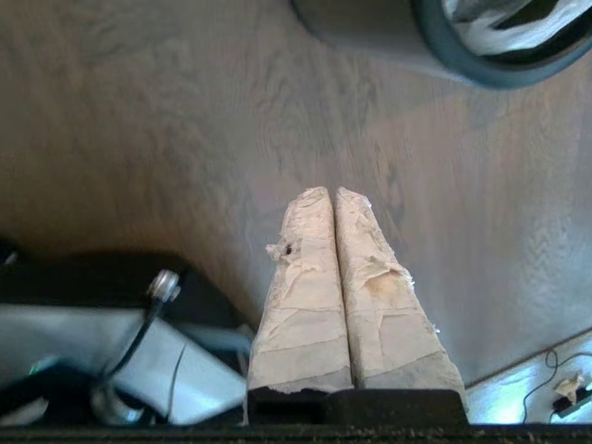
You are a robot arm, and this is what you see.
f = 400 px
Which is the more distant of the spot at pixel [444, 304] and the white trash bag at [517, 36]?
the spot at pixel [444, 304]
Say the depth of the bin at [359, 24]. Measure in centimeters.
40.6 centimeters
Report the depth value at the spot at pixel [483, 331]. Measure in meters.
1.074 meters
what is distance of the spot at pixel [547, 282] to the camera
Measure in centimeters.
103.6 centimeters
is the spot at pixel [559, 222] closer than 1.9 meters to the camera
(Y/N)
Y
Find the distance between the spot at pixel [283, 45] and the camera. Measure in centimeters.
59.6 centimeters
